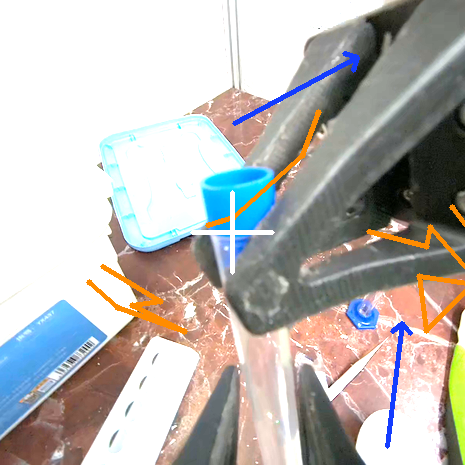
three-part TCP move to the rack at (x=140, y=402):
left: 5 in, down: 6 in and forward: 4 in
